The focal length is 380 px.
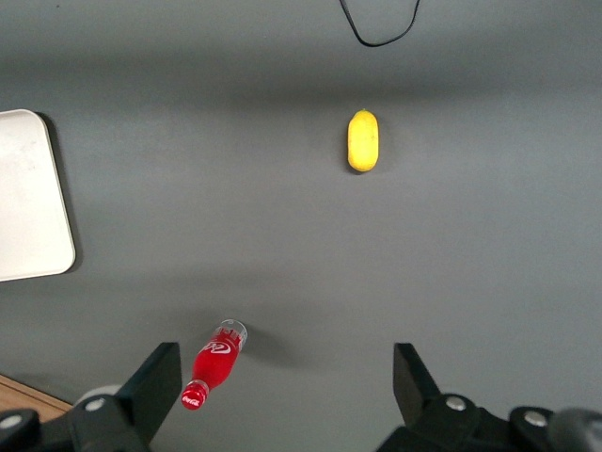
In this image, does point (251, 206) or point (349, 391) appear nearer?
point (251, 206)

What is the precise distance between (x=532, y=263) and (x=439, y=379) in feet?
0.806

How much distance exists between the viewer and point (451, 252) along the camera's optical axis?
1.900 ft

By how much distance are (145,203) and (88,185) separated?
9.2cm

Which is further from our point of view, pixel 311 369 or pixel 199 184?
pixel 311 369

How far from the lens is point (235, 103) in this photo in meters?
0.556

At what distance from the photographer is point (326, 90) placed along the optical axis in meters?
0.551

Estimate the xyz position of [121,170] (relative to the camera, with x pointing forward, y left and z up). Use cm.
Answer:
(57.7, 28.4, 8.1)

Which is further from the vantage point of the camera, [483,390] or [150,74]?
[483,390]

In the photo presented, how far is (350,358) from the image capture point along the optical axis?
0.610 metres

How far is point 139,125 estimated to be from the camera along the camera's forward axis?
56.6 centimetres

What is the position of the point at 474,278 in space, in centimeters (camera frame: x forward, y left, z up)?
(58.5, -26.2, -8.6)

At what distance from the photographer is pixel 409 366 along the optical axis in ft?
0.402

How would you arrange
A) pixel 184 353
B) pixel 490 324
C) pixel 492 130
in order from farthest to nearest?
pixel 184 353, pixel 490 324, pixel 492 130

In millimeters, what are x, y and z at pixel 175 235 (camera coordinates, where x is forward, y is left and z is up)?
(587, 206, -20)

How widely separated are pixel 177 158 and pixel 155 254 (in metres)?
0.156

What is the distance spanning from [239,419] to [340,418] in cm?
17.1

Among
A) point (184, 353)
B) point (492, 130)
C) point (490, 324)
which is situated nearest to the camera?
point (492, 130)

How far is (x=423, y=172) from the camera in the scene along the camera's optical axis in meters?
0.561

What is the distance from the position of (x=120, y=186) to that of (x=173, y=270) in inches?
6.01

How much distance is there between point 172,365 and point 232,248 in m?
0.459

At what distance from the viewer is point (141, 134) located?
56.8cm

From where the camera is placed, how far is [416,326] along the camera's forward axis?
1.970ft
